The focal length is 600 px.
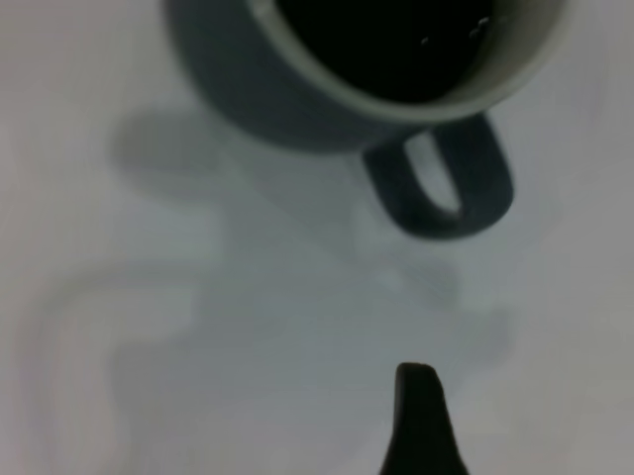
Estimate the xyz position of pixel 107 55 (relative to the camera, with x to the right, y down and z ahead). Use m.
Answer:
(-0.066, -0.061, 0.197)

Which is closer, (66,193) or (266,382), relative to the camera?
(66,193)

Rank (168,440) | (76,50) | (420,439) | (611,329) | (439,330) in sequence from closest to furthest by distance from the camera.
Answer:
(420,439)
(76,50)
(168,440)
(439,330)
(611,329)

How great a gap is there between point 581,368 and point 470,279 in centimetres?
7.7

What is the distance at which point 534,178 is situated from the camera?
10.10 inches

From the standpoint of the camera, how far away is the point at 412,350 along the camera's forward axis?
0.251m

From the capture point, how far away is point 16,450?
207 mm

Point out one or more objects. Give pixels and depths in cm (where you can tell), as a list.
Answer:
- handle (446, 189): 24.4 cm
- coffee (396, 41): 21.9 cm
- cup (298, 99)

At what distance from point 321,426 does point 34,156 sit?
145 mm

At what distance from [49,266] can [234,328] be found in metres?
0.067

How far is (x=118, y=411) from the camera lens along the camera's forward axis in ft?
0.708

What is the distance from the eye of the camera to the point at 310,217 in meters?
0.227

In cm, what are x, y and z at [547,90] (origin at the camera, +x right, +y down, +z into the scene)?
(9.8, -6.3, 25.2)

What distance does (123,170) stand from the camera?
204 millimetres

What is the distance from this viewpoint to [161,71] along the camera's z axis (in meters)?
0.203

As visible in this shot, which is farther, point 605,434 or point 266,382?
point 605,434

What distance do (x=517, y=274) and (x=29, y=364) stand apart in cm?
19.4

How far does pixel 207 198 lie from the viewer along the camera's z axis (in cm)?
21.4
